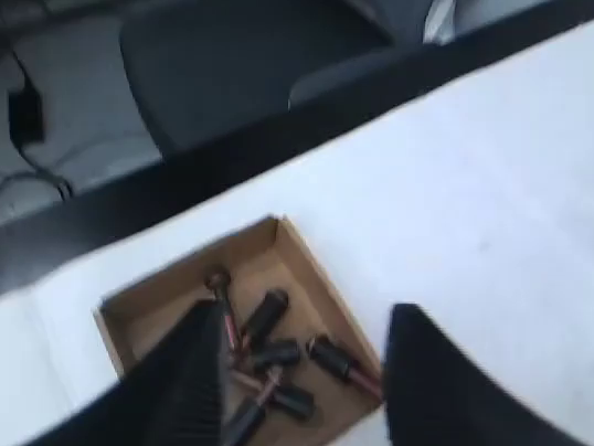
Question: Please estimate how far the surface at [179, 298] lies from the surface at [0, 410].
Answer: My estimate is 5.6in.

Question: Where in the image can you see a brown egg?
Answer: I don't see the brown egg anywhere in the frame.

Question: Roughly how far is the surface at [86, 280] from the surface at [298, 103] in the actual scene?
Answer: It comes to 10.2in.

